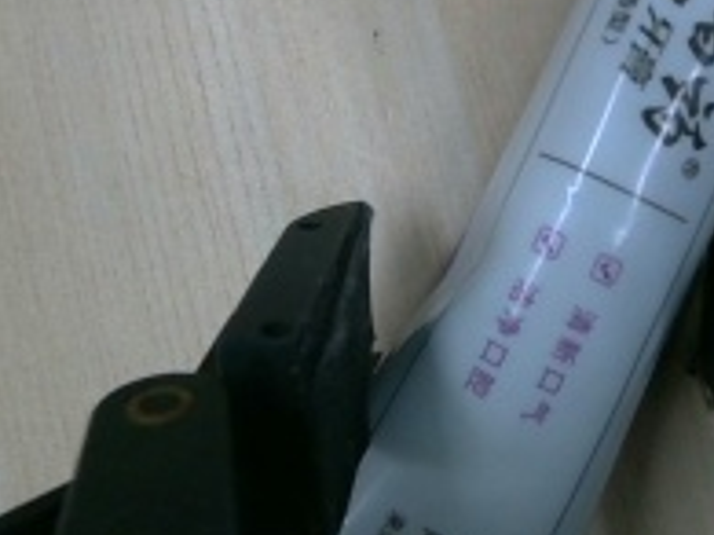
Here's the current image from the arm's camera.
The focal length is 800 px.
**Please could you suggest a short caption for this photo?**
Robot gripper beside a printed tube

**Estimate how far from the lens point (382, 408) is.**
3.2 in.

**Please report the distance between the lens and point (89, 272).**
5.0 in.

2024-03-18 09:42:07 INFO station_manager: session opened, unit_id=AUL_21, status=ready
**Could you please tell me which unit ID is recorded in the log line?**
AUL_21

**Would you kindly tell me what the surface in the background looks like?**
Pale beige with fine wood grain

**Depth check: is the white toothpaste tube at (671, 42) in front of point (177, 203) from the camera's point of view?**
yes

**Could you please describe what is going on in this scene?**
A black gripper finger reaches in from the lower left, next to a pale tube printed with Chinese characters. The tube lies at a slant across the right side of the photo. Beneath them is a light, wood-look surface.

**Say the depth of point (404, 104).**
Estimated at 4.6 in.

